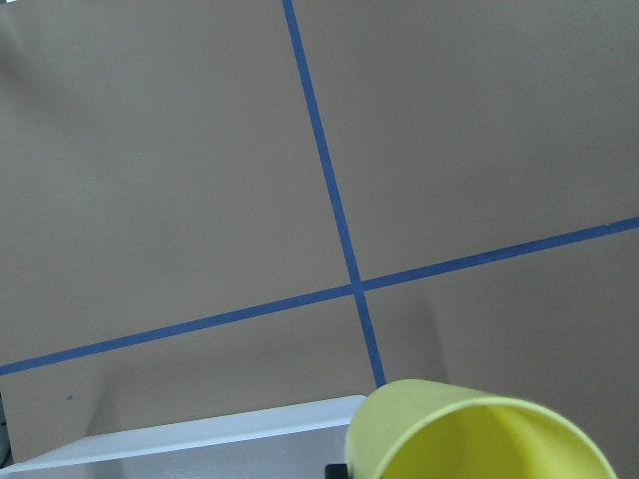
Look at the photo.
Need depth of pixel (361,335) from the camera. 44.4 cm
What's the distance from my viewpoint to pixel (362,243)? 44.9 cm
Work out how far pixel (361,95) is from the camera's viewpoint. 45.8 cm
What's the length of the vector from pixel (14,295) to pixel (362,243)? 37.8 cm
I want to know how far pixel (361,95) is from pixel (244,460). 37.5 cm
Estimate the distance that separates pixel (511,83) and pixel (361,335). 27.8 cm
